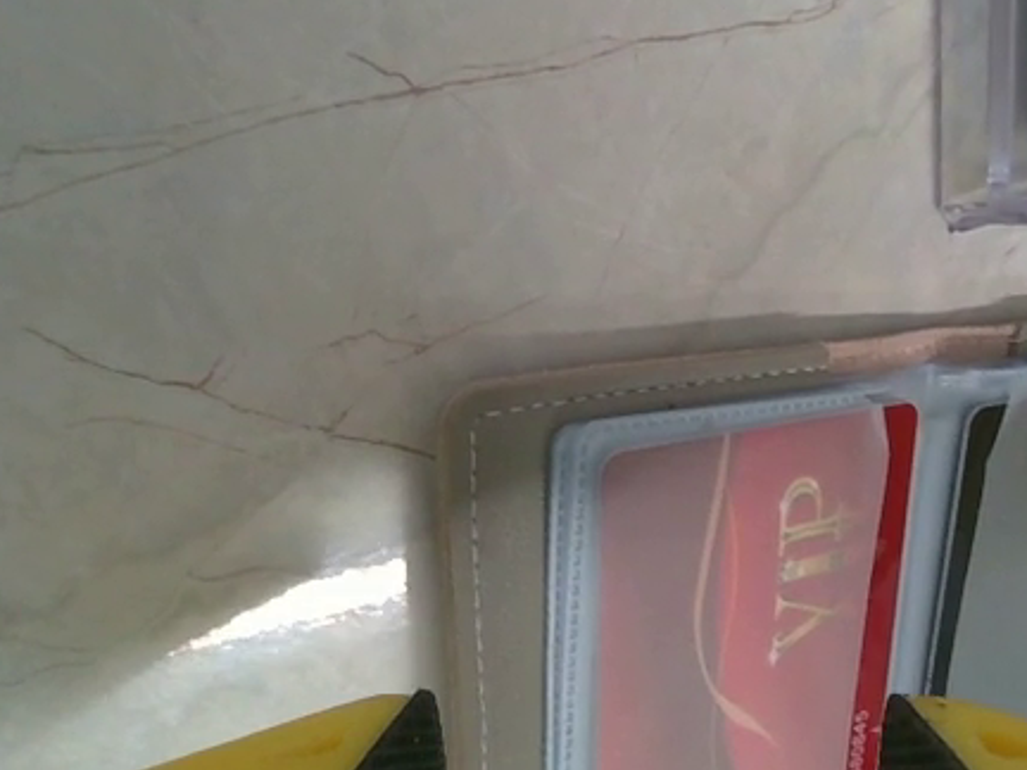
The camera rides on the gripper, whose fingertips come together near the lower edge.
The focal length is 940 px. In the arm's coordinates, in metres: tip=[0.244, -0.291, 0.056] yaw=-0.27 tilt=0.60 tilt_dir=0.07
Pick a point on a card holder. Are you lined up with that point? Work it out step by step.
Card holder: pixel (509, 533)
Spot straight below the gripper: (534, 625)
Gap right in the picture ≈ -0.003 m
Gap up in the picture ≈ 0.013 m
Picture right, in the arm's axes = (cos(yaw), sin(yaw)) = (cos(-0.27), sin(-0.27)) = (0.964, -0.267)
Picture up, in the arm's axes = (-sin(yaw), cos(yaw)) = (0.267, 0.964)
Move = gap right × picture right + gap up × picture up = -0.003 × (0.964, -0.267) + 0.013 × (0.267, 0.964) = (0.001, 0.013) m
Target = tip + move = (0.244, -0.291) + (0.001, 0.013) = (0.245, -0.278) m
Distance to move = √(0.001² + 0.013²) = 0.013 m
Lined up (within 0.02 m)? 0.013 < 0.02, so yes
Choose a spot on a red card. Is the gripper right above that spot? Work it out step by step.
Red card: pixel (740, 676)
Spot straight below the gripper: (534, 625)
Gap right in the picture ≈ 0.032 m
Gap up in the picture ≈ -0.017 m
Picture right, in the arm's axes = (cos(yaw), sin(yaw)) = (cos(-0.27), sin(-0.27)) = (0.964, -0.267)
Picture up, in the arm's axes = (-sin(yaw), cos(yaw)) = (0.267, 0.964)
Move = gap right × picture right + gap up × picture up = 0.032 × (0.964, -0.267) + (-0.017) × (0.267, 0.964) = (0.026, -0.025) m
Target = tip + move = (0.244, -0.291) + (0.026, -0.025) = (0.270, -0.316) m
Distance to move = √(0.026² + (-0.025)²) = 0.036 m
Lined up (within 0.02 m)? 0.036 ≥ 0.02, so no
